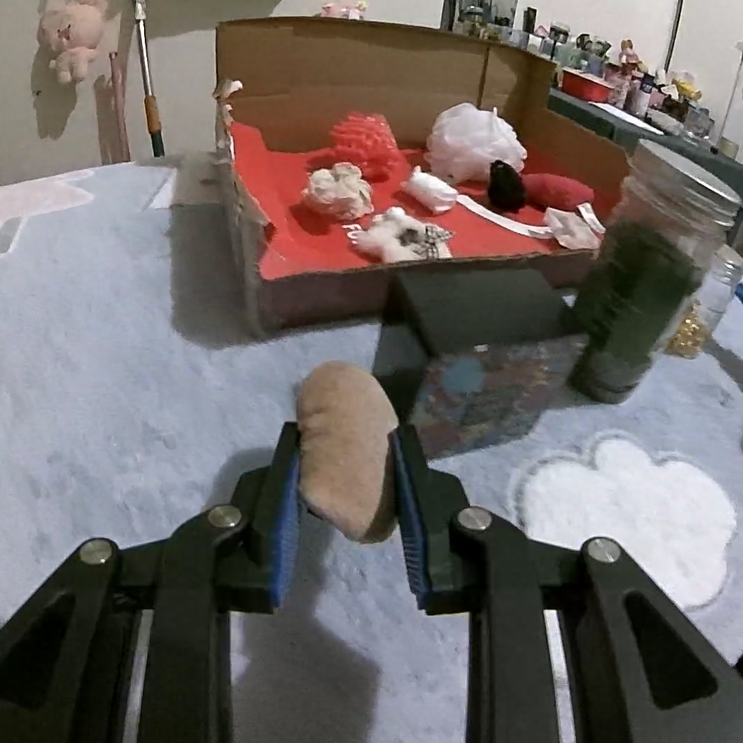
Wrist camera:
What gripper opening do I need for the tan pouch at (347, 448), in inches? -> 0.9 in
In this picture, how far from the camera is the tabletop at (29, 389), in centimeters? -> 16.7 cm
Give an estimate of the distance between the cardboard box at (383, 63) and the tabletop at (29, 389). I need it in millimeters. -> 401 mm
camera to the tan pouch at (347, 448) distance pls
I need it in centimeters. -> 10.1 cm
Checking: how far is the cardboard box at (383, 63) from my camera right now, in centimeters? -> 37.0 cm
